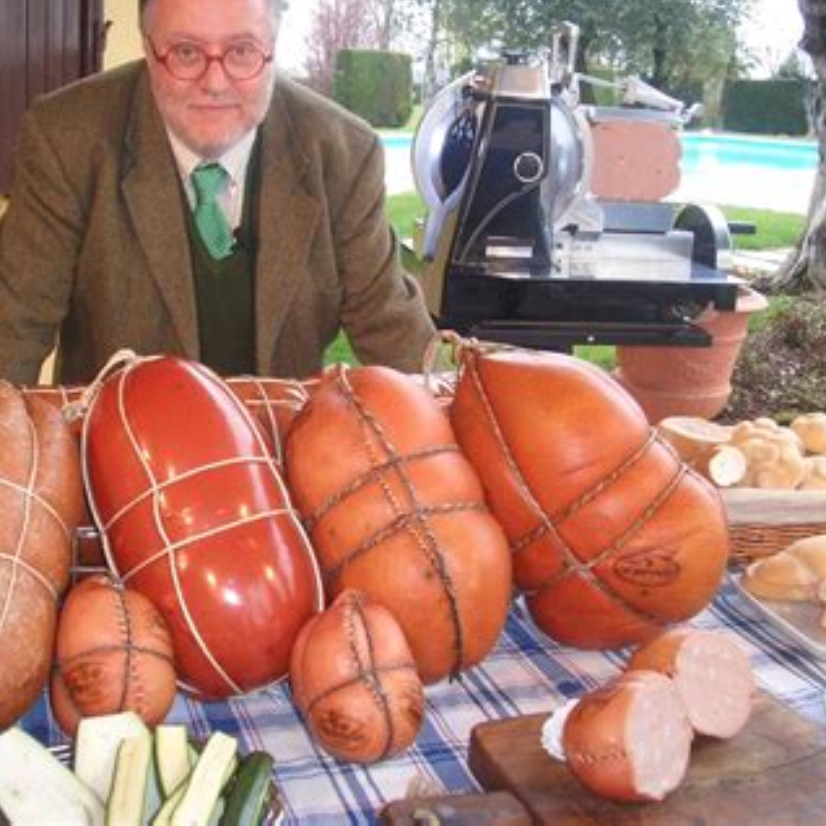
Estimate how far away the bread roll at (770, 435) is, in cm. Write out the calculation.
Endpoints: (731, 433), (801, 440)
Real size ≈ 9.2 cm
Size in the image = √((801 − 731)² + (440 − 433)²) = 70 px
Focal length ≈ 1210 px
Depth = focal length × real size / size in the image = 1210 × 9.2 / 70 = 159.0 cm
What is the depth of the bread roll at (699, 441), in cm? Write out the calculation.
Endpoints: (664, 418), (712, 456)
Real size ≈ 7.8 cm
Size in the image = √((712 − 664)² + (456 − 418)²) = 61 px
Depth = focal length × real size / size in the image = 1210 × 7.8 / 61 = 154.7 cm
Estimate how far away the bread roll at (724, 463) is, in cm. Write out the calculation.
Endpoints: (727, 444), (727, 487)
Real size ≈ 5.2 cm
Size in the image = 487 − 444 = 43 px
Depth = focal length × real size / size in the image = 1210 × 5.2 / 43 = 146.3 cm
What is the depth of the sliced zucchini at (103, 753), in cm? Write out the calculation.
Endpoints: (133, 713), (83, 784)
Real size ≈ 6.5 cm
Size in the image = √((133 − 83)² + (784 − 713)²) = 87 px
Depth = focal length × real size / size in the image = 1210 × 6.5 / 87 = 90.4 cm
